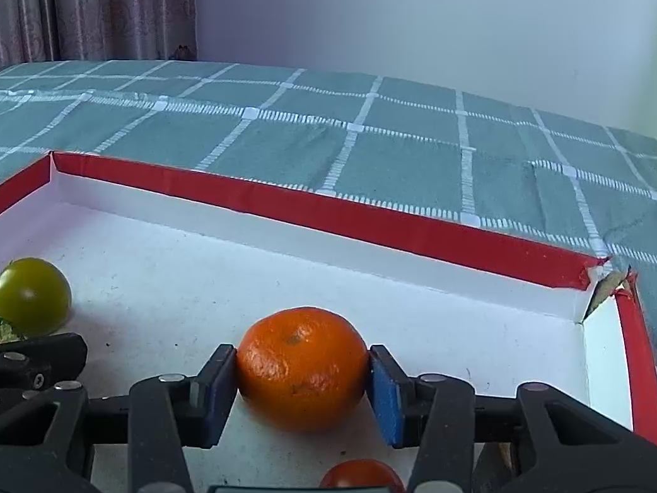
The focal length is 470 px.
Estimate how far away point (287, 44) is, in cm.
111.9
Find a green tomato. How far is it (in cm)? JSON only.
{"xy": [30, 294], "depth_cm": 17.1}
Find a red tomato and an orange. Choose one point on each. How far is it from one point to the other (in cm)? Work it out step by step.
Red tomato: pixel (353, 473), depth ≈ 12.5 cm
Orange: pixel (300, 362), depth ≈ 12.6 cm
Offset in the image plane ≈ 3.7 cm
Depth offset = 12.6 − 12.5 = 0.1 cm
Total distance = √(offset in the image plane² + depth offset²) = √(3.7² + 0.1²) = 3.7 cm
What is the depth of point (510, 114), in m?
0.455
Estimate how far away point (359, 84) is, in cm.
49.0
